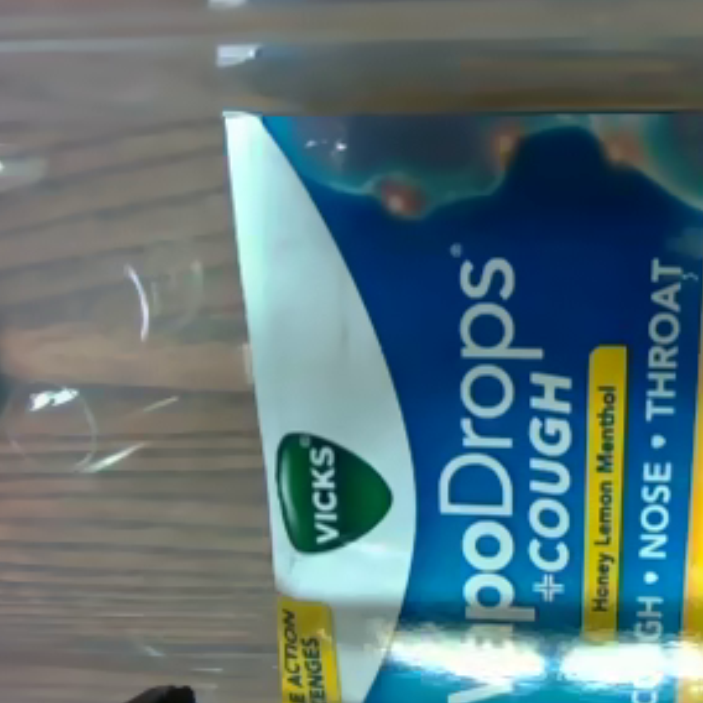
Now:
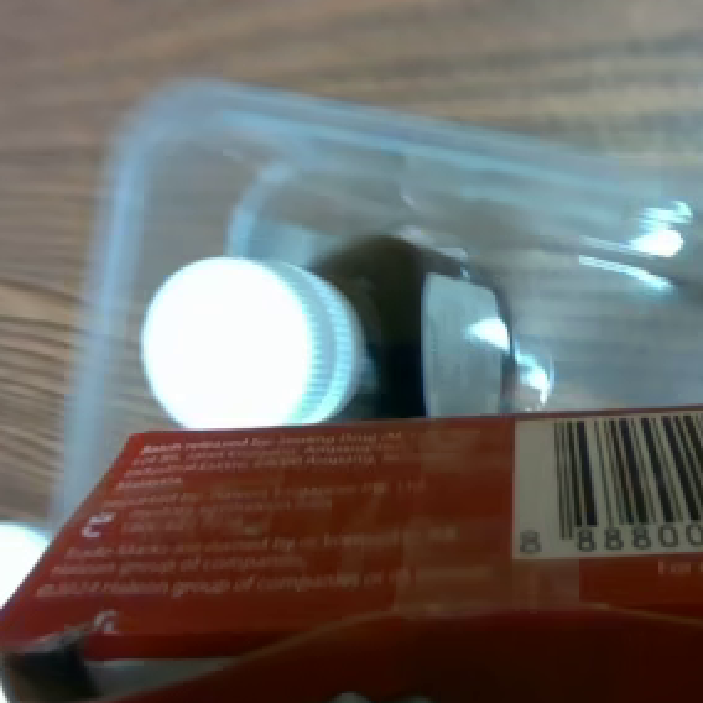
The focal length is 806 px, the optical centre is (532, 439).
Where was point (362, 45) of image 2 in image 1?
out of view
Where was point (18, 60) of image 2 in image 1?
out of view
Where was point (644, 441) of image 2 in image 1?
moved
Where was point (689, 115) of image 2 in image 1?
out of view
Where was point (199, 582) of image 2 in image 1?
on the gripper
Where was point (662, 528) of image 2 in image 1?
moved
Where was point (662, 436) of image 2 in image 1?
moved
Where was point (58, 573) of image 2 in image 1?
on the gripper
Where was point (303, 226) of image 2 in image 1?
out of view
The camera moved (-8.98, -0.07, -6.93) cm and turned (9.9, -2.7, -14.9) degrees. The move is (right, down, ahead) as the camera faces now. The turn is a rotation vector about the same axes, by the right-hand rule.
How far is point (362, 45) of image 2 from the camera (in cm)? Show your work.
In image 1: out of view, so can't triangulate
Estimated depth ≈ 23.9 cm
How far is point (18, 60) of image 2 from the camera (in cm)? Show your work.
In image 1: out of view, so can't triangulate
Estimated depth ≈ 26.4 cm
